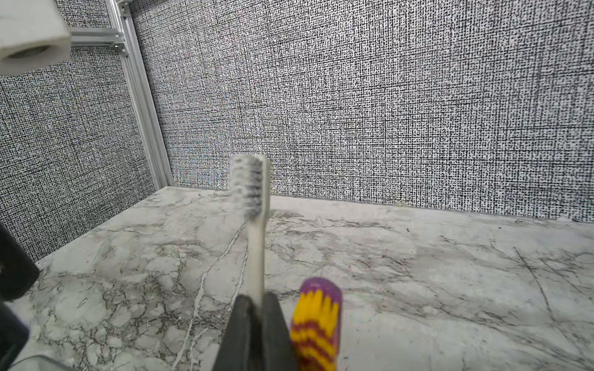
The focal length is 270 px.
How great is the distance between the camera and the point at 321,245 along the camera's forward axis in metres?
0.427

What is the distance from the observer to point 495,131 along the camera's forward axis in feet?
1.383

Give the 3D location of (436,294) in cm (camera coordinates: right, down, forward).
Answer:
(14.7, 10.8, 32.7)

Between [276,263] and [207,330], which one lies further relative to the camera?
[276,263]

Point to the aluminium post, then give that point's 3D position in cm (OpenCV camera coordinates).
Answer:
[140, 93], at (-41.1, -22.4, 62.8)

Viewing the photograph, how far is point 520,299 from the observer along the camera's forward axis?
31.5cm

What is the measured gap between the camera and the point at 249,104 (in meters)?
0.559

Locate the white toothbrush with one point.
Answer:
[255, 242]

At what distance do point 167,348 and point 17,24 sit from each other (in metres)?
0.307

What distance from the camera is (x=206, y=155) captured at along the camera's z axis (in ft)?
2.142

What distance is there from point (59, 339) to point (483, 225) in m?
0.583

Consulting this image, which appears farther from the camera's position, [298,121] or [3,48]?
[298,121]

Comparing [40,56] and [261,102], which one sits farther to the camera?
[261,102]

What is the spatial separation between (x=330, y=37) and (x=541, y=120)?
1.014 feet

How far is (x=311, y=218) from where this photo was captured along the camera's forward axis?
495 mm

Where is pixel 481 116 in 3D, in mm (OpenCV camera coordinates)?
(260, -95, 421)

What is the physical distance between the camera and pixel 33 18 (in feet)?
0.266

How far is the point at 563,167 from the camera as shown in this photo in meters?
0.407

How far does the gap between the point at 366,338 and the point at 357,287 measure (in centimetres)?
6.5
